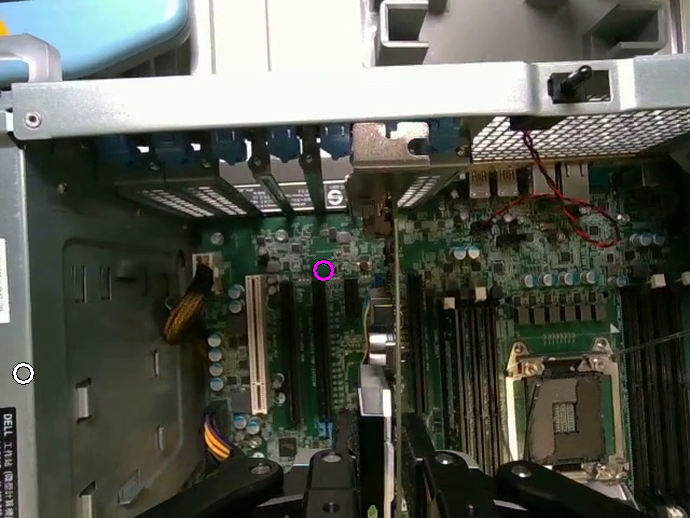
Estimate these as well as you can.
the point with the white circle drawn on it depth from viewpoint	128 mm
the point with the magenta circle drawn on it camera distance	277 mm
